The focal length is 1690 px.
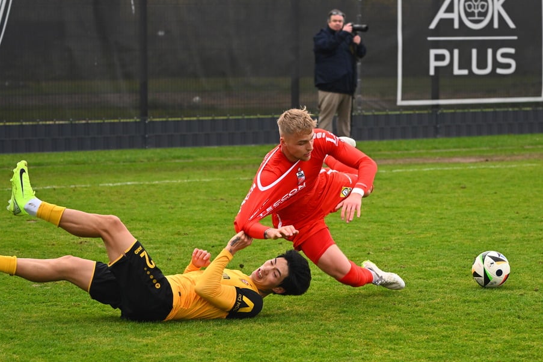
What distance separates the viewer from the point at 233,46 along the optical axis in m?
32.2

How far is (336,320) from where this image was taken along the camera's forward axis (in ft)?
39.4

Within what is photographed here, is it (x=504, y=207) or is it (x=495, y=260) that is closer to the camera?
(x=495, y=260)

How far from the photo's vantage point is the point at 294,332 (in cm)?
1133

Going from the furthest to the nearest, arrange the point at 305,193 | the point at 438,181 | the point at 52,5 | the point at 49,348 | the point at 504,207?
the point at 52,5 → the point at 438,181 → the point at 504,207 → the point at 305,193 → the point at 49,348

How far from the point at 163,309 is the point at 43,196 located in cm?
1090

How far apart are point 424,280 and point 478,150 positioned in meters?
18.1

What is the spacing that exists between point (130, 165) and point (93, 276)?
1681 cm

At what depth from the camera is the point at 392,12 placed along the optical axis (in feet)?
112

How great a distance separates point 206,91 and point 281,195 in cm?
1946

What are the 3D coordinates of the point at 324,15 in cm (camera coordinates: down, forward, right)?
(-322, 3293, 103)

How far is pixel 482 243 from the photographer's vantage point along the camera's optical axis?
654 inches

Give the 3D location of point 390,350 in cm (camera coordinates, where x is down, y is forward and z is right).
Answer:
(105, 1048, 74)

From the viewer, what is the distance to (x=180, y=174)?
2667 cm

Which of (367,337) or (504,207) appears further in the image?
(504,207)

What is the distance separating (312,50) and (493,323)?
70.3 ft

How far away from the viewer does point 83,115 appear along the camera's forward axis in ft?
99.6

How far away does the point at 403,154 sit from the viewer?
30859mm

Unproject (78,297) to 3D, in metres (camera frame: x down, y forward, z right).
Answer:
(0.91, 13.27, -1.51)

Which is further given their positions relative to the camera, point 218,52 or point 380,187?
point 218,52

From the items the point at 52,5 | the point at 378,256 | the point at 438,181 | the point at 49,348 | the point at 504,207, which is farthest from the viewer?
the point at 52,5

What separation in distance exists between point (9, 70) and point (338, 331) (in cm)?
1905

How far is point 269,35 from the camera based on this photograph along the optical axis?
32401mm
